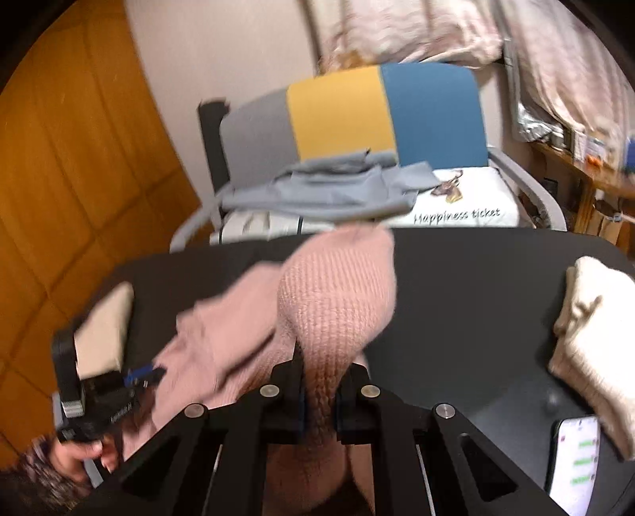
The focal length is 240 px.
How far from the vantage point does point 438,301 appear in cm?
29.9

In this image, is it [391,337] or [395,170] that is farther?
[395,170]

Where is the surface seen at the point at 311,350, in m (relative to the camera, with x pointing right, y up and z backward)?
(-0.002, -0.029, -0.096)

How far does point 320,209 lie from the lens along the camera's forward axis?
0.74 m

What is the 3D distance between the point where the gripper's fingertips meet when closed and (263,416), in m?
0.07

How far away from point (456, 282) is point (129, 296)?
2.352ft

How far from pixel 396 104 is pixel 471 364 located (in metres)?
0.87

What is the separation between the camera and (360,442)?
0.07 meters

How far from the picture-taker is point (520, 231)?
1.124 ft

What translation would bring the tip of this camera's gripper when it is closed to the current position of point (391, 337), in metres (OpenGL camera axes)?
(0.090, -0.036, -0.154)

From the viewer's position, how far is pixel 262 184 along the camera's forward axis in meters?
0.94

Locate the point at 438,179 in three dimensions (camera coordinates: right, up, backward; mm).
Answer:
(378, 306, -651)

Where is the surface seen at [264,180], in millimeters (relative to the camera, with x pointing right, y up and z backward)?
(-231, 432, -1005)

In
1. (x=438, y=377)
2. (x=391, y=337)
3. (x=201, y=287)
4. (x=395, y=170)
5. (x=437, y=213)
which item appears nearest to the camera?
(x=438, y=377)

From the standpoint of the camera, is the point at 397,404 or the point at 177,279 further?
the point at 177,279

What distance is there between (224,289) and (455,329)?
0.40 meters

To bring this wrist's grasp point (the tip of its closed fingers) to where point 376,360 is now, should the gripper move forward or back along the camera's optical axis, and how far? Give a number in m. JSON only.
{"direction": "forward", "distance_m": 0.137}

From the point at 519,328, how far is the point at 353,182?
0.69 m

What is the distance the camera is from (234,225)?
848 millimetres

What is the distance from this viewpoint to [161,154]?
45.51 inches

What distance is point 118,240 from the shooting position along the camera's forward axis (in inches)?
37.14

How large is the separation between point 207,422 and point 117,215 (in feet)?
4.49

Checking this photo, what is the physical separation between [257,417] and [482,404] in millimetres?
243

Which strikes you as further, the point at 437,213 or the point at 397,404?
the point at 437,213

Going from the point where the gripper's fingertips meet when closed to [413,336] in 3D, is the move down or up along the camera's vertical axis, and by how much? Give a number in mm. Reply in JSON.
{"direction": "down", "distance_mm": 34}

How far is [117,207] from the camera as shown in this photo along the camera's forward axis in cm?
91.6

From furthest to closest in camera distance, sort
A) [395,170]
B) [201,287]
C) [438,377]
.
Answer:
[395,170]
[201,287]
[438,377]
